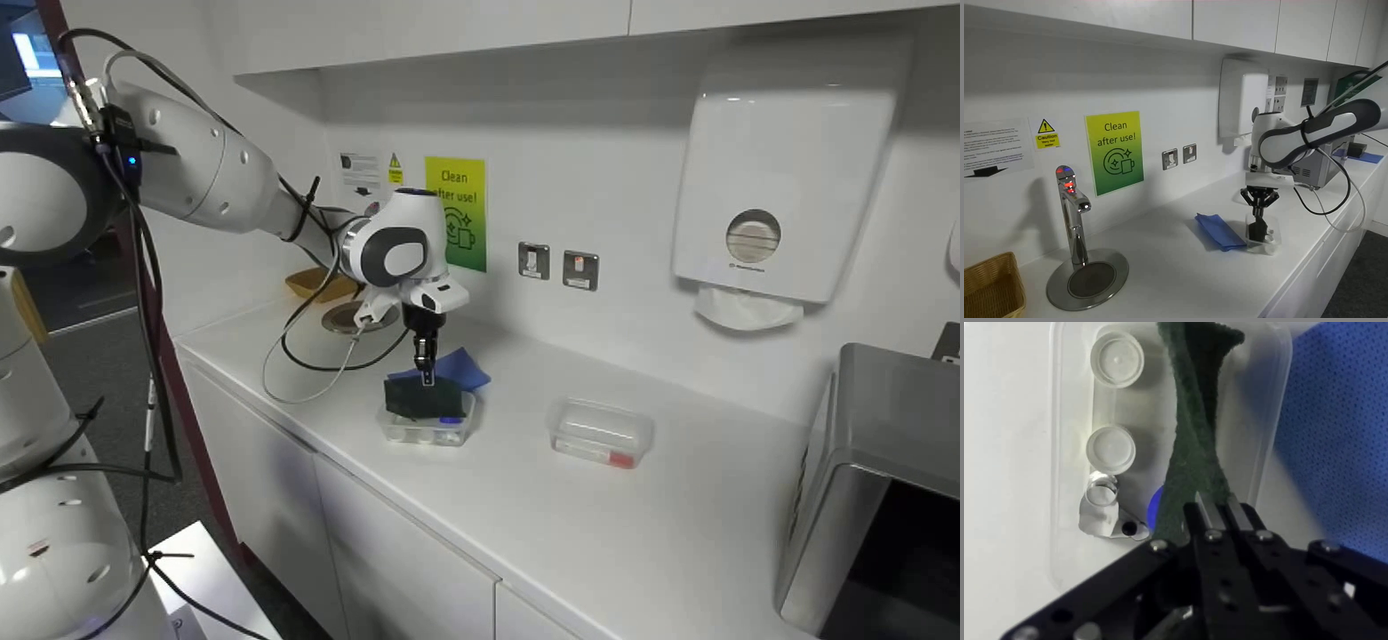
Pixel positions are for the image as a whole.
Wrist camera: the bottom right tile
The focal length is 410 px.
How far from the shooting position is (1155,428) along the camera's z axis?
0.266m

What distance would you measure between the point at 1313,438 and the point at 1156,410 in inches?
3.94

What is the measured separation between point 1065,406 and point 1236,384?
0.107 m

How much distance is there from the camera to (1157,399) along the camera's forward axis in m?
0.259

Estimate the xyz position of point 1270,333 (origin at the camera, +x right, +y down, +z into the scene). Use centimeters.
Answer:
(5.6, -8.8, 24.8)

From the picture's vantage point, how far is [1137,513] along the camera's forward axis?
28.7 cm

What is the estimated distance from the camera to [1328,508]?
286 mm

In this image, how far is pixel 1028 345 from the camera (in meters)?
0.241

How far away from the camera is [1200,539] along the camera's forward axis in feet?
0.405

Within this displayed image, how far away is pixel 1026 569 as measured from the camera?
0.297m

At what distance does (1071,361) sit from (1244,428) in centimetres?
11.7

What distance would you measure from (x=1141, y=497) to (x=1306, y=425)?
0.380ft

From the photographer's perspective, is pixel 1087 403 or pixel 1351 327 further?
pixel 1087 403

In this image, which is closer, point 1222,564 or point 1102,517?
point 1222,564

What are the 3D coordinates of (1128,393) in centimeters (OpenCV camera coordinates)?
(-3.0, -5.5, 25.6)

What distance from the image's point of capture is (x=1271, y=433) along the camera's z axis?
0.882 feet

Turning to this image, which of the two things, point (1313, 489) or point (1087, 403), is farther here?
point (1313, 489)
